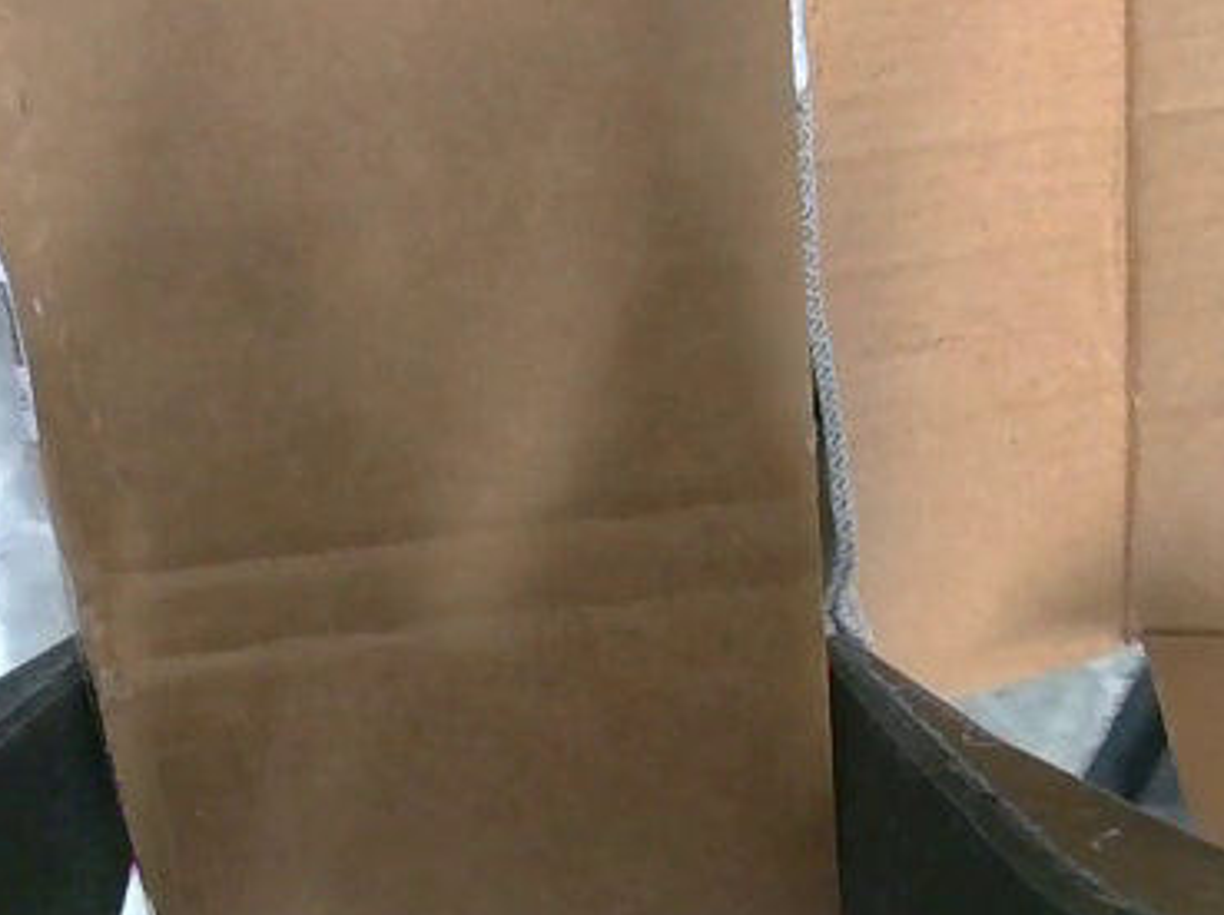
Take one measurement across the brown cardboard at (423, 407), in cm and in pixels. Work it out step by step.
Actual size ≈ 6.7 cm
Edge pixels: (46, 429), (807, 386)
Size in pixels = √((807 - 46)² + (429 - 386)²) = 762 px
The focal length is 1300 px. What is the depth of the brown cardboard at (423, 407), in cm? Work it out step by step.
Distance from the camera = focal length × actual size / size in pixels = 1300 × 6.7 / 762 = 11.4 cm
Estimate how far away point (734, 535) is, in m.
0.118
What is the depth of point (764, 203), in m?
0.109
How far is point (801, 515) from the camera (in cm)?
11.8
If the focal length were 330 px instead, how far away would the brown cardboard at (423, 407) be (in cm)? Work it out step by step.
Distance from the camera = focal length × actual size / size in pixels = 330 × 6.7 / 762 = 2.9 cm
